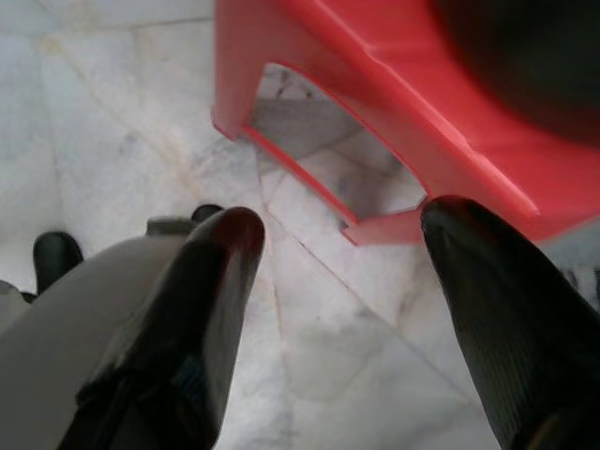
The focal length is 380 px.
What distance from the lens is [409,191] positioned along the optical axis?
65.9cm

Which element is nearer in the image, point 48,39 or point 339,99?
point 339,99

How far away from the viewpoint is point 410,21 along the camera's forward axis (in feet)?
0.636

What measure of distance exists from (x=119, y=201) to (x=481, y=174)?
560 millimetres

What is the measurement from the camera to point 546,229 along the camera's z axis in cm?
22.2

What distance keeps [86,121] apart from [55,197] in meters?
0.130

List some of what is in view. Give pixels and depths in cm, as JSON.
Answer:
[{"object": "red plastic stool", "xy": [393, 102], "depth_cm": 20.4}]

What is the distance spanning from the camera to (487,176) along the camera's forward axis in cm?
21.2

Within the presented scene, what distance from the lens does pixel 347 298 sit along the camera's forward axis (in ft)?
2.178

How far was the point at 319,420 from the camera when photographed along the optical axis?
0.677 meters

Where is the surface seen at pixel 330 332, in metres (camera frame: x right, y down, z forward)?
(0.050, 0.191, 0.666)

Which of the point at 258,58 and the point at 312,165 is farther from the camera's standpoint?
the point at 312,165

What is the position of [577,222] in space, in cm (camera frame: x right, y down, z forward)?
(16.0, 0.0, 22.1)

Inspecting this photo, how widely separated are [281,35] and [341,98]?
4.8 centimetres

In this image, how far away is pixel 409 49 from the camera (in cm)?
19.7

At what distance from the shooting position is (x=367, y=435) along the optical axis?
0.688m

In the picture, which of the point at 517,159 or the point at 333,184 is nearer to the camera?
the point at 517,159

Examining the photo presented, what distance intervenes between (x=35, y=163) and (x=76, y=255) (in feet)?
0.514
